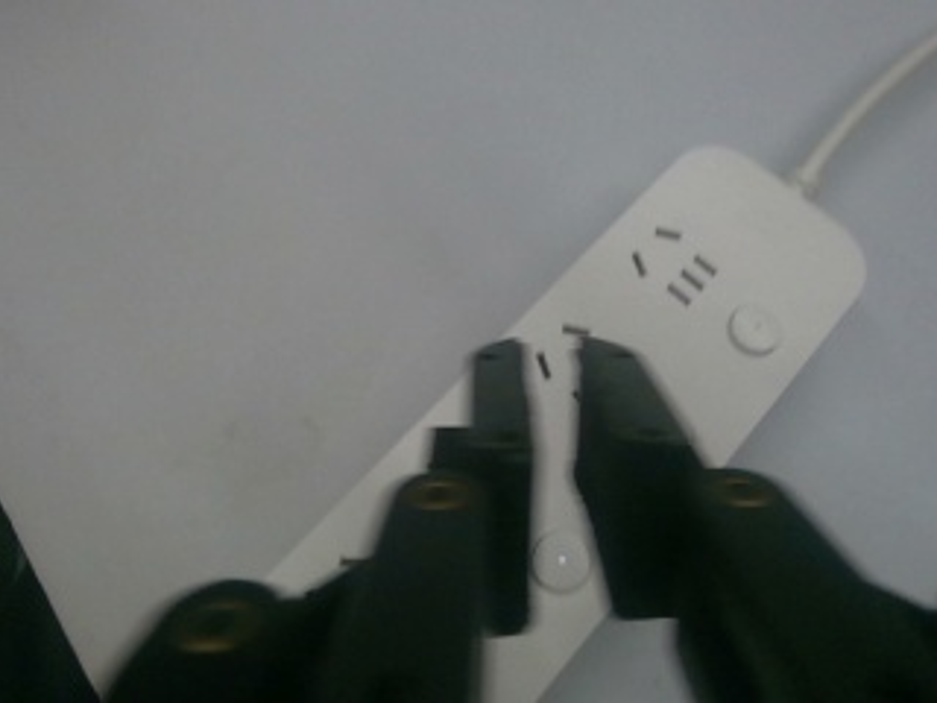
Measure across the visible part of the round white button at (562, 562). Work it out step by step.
Physical span ≈ 1.5 cm
Opposite edges: (562, 531), (562, 593)
Apparent span = 593 - 531 = 62 px
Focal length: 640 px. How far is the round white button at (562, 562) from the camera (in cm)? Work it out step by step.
Depth = focal length * physical span / apparent span = 640 * 1.5 / 62 = 15.5 cm
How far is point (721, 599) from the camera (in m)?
0.060
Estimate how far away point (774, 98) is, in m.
0.245
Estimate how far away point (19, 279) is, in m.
0.209
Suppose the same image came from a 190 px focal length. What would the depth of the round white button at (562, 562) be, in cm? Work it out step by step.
Depth = focal length * physical span / apparent span = 190 * 1.5 / 62 = 4.6 cm
